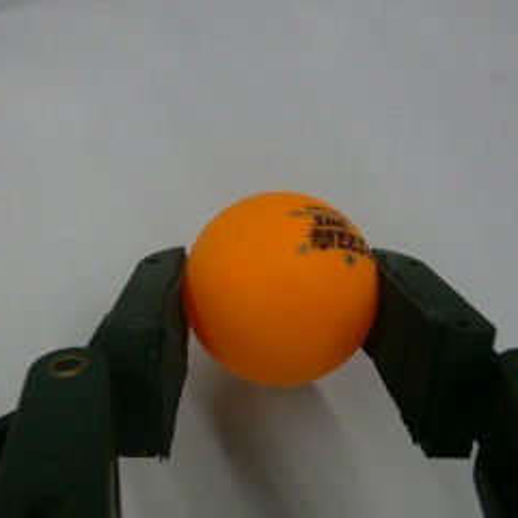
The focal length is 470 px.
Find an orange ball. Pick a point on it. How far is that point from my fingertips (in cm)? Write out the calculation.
Where the fingertips would meet: pixel (275, 285), depth ~ 11.2 cm
Orange ball: pixel (279, 290), depth ~ 6.9 cm
Forward = object depth - fingertip depth = 6.9 - 11.2 = -4.3 cm
Right of the fingertips ~ -0.3 cm
Down from the fingertips ~ -0.2 cm
Straight-line distance = sqrt(forward**2 + right**2 + down**2) = sqrt((-4.3)**2 + (-0.3)**2 + (-0.2)**2) = 4.3 cm
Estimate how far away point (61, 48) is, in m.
0.175
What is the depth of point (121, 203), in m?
0.148
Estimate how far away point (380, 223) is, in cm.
15.4
